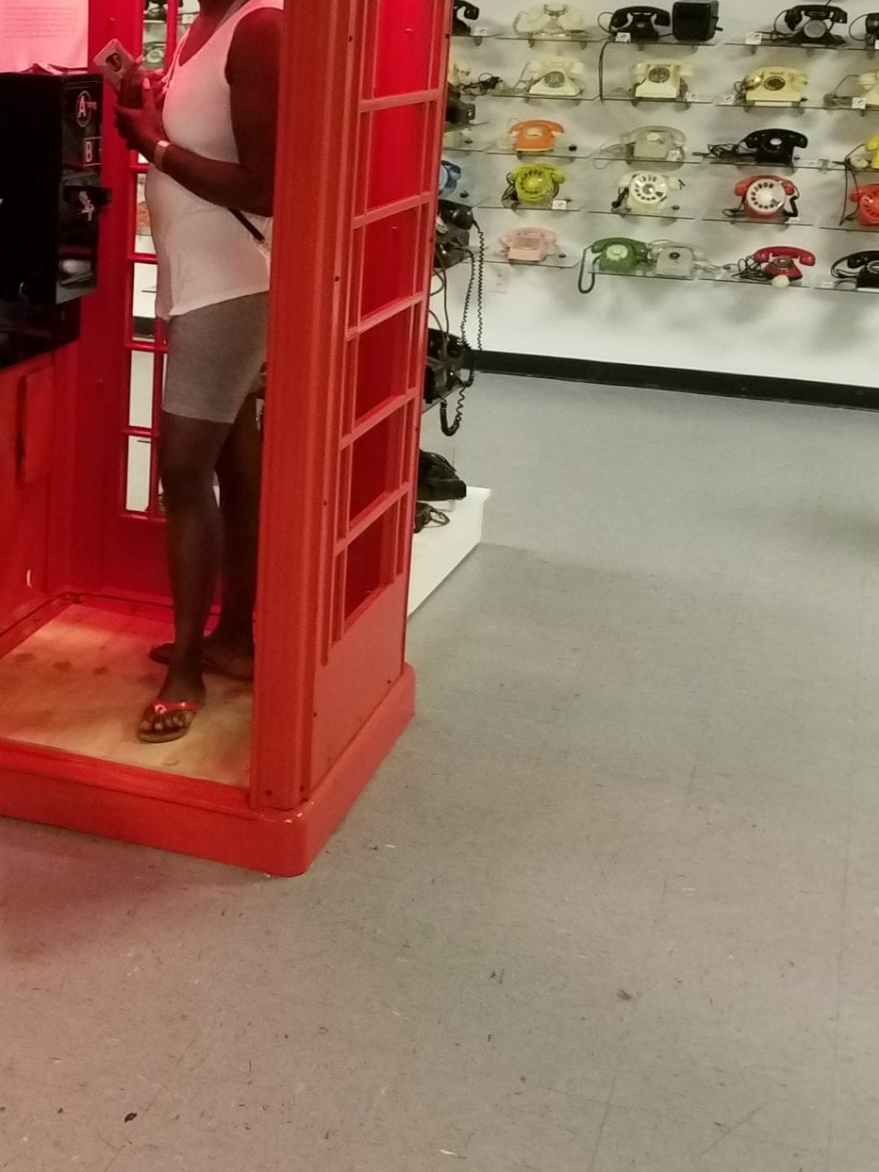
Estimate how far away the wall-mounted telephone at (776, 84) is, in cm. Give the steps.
Edges: (736, 87), (808, 86)
Real size across the view ≈ 29.7 cm
Apparent size = sqrt((808 - 736)^2 + (87 - 86)^2) = 72 px
Focal length ≈ 1670 px
Distance from the camera = focal length * real size / apparent size = 1670 * 29.7 / 72 = 688.9 cm
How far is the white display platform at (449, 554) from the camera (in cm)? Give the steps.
Edges: (487, 488), (409, 616)
Real size across the view ≈ 42.5 cm
Apparent size = sqrt((487 - 409)^2 + (616 - 488)^2) = 150 px
Distance from the camera = focal length * real size / apparent size = 1670 * 42.5 / 150 = 473.2 cm
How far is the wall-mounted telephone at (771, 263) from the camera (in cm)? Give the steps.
Edges: (737, 264), (815, 264)
Real size across the view ≈ 32.9 cm
Apparent size = 815 - 737 = 78 px
Distance from the camera = focal length * real size / apparent size = 1670 * 32.9 / 78 = 704.4 cm
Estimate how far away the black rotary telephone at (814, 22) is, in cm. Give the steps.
Edges: (770, 27), (848, 26)
Real size across the view ≈ 31.2 cm
Apparent size = sqrt((848 - 770)^2 + (27 - 26)^2) = 78 px
Distance from the camera = focal length * real size / apparent size = 1670 * 31.2 / 78 = 668.0 cm
